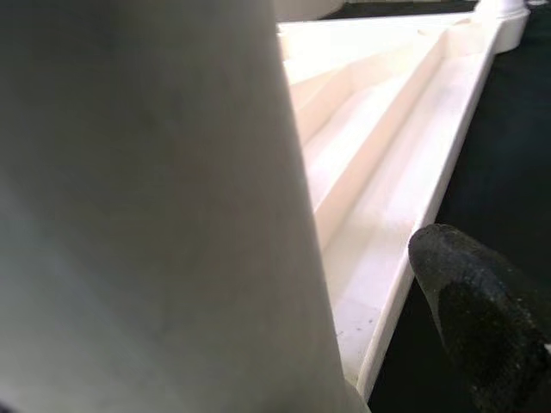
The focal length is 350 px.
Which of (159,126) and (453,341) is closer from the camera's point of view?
(159,126)

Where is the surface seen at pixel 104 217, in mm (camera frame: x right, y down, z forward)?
(-24, 2, 49)

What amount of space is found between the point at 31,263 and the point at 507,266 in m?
0.084

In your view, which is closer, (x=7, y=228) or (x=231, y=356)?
(x=7, y=228)

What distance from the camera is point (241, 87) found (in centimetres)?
5.5

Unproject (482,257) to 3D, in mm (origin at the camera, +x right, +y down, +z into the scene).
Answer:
(43, 11, 72)

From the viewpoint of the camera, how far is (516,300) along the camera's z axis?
0.062 metres

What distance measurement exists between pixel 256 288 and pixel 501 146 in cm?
23.9

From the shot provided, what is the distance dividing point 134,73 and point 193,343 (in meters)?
0.047

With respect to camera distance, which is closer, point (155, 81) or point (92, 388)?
point (155, 81)

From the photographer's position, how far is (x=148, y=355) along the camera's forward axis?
62 mm

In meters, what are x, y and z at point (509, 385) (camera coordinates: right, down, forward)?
(0.043, 0.033, 0.064)

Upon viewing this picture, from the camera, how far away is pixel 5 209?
4.6 cm

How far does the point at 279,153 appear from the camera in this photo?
0.066 m

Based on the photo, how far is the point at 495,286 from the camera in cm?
6.6

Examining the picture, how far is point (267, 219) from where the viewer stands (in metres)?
0.064

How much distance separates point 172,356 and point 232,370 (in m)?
0.014

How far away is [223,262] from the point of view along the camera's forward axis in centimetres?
5.6

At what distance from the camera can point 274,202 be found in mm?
65

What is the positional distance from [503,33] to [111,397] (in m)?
0.442
